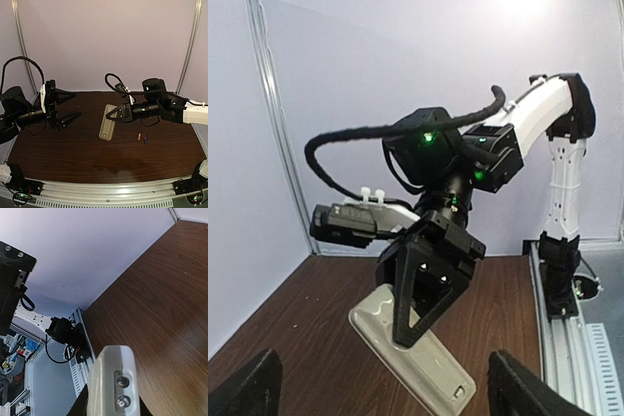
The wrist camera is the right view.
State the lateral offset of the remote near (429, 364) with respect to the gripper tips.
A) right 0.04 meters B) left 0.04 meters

A

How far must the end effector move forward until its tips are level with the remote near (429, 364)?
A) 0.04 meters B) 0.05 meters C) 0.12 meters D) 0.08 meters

D

